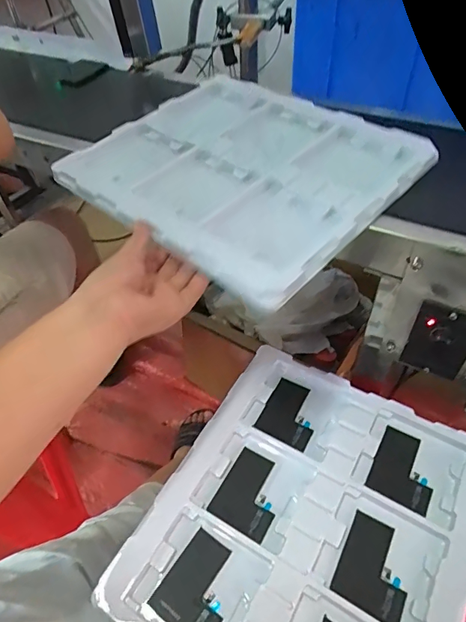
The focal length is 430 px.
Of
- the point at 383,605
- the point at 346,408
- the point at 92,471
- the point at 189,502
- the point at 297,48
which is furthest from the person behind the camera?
the point at 92,471

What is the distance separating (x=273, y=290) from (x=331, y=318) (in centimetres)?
59.4

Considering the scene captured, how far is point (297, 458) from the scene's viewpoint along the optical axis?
45.8 centimetres

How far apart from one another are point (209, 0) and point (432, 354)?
2.837 ft

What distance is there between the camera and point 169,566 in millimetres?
399

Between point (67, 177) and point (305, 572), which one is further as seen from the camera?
point (67, 177)

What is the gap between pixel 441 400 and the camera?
106.9 centimetres

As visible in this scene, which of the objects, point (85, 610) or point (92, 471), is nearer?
point (85, 610)

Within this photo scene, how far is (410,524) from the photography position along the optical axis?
0.41 metres

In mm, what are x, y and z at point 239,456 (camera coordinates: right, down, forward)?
(7, 156, 465)

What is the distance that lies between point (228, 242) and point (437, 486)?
0.32 m

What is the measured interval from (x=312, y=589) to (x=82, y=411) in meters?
0.87

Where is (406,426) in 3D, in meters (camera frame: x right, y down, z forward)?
(0.190, 0.127, 0.474)

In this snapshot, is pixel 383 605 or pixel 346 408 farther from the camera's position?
pixel 346 408

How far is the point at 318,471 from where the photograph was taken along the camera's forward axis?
17.53 inches

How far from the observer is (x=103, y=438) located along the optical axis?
42.90 inches

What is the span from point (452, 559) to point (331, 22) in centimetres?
69.4

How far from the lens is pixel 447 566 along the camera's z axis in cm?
38.2

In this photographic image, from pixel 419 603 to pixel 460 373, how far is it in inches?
8.81

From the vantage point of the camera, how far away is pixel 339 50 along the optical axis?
2.178ft

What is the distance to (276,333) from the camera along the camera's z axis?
0.87m

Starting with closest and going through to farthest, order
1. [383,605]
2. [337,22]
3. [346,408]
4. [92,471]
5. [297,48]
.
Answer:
[383,605]
[346,408]
[337,22]
[297,48]
[92,471]

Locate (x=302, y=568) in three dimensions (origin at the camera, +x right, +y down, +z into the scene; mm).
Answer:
(62, 231, 387)
